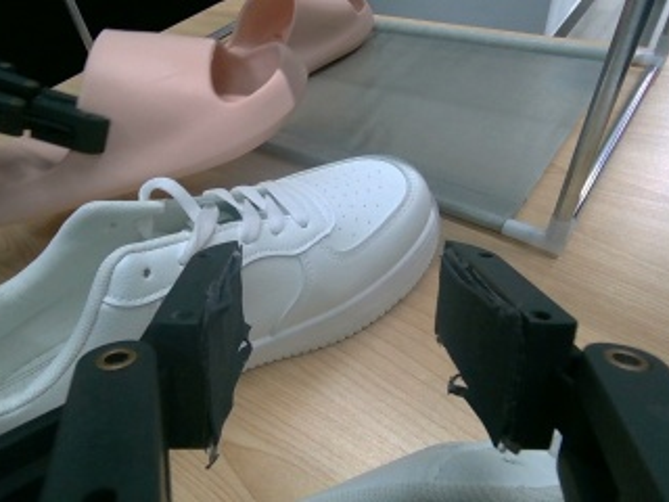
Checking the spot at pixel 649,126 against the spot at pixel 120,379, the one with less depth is the spot at pixel 120,379.
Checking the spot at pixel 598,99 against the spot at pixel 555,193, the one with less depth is the spot at pixel 598,99.
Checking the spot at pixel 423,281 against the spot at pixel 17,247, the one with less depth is the spot at pixel 423,281.
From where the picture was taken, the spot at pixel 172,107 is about 0.269 metres away.
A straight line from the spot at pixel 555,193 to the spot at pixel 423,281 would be 0.117 metres long.
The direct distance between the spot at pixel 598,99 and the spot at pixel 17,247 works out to 0.396 metres.
